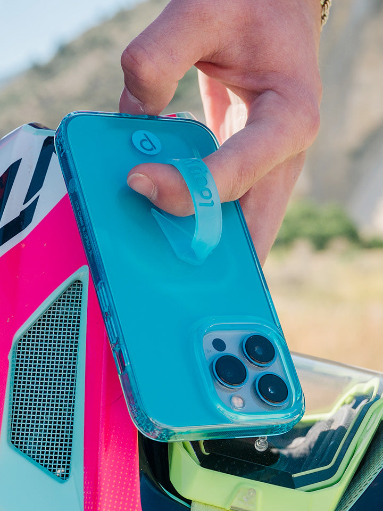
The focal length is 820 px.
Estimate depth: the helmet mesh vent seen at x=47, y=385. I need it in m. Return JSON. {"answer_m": 0.372}
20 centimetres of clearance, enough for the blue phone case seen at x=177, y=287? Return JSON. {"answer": true}
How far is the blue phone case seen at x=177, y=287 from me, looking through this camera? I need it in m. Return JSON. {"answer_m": 0.369}
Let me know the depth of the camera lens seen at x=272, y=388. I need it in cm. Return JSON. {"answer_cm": 36.0}
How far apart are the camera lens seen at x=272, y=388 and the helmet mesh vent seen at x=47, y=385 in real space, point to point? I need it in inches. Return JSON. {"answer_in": 4.0}
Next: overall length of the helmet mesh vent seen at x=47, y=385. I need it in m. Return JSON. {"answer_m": 0.084}
